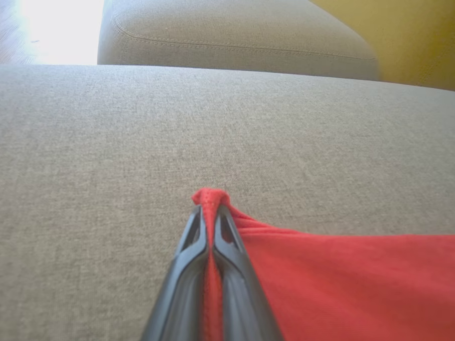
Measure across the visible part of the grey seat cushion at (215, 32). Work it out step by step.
Real size ≈ 52.6 cm
Endpoints: (101, 26), (364, 41)
Size in the image = √((364 − 101)² + (41 − 26)²) = 263 px
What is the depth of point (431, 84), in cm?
47.5
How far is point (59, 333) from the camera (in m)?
0.073
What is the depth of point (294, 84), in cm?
21.6
